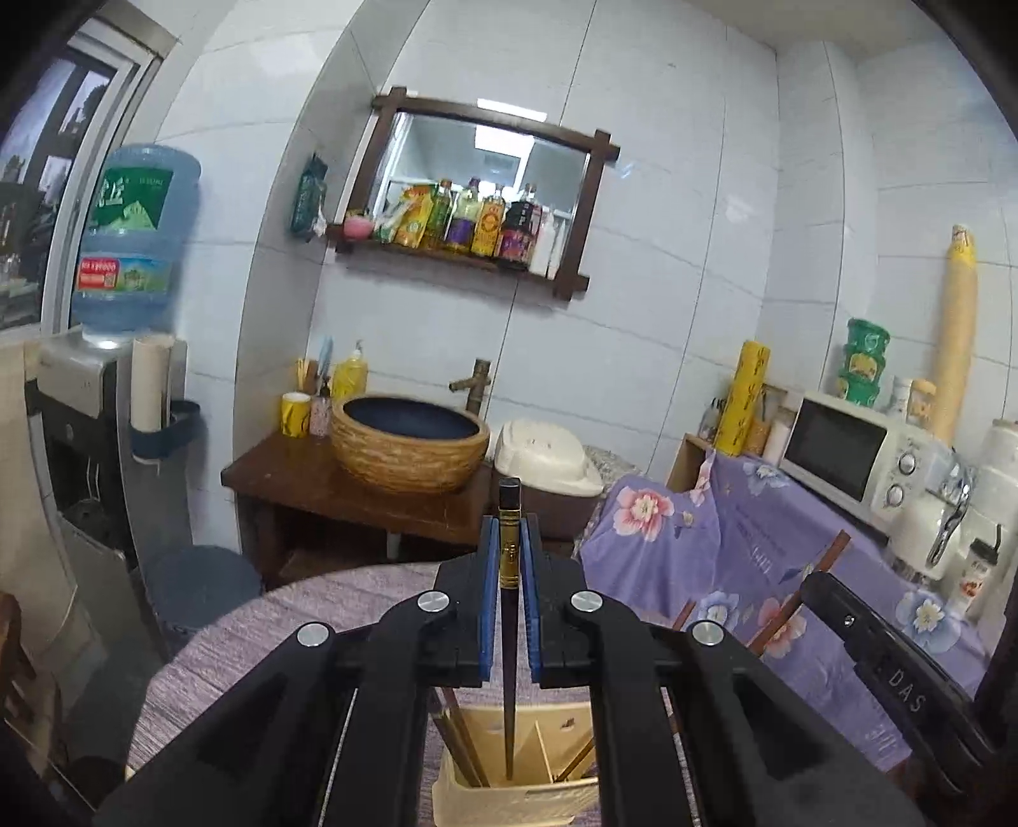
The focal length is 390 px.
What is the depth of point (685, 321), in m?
1.182
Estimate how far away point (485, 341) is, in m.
1.136
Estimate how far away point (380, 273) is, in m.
1.044
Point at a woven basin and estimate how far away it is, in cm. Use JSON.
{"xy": [397, 443], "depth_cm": 73.8}
